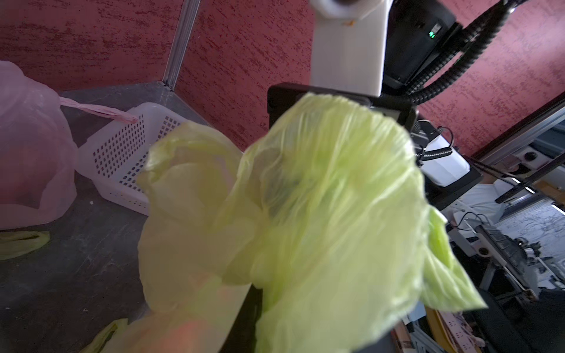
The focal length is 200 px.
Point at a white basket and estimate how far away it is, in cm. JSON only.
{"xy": [112, 155], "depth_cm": 40.9}
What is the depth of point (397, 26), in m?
0.159
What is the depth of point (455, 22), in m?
0.154
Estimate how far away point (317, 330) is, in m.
0.064
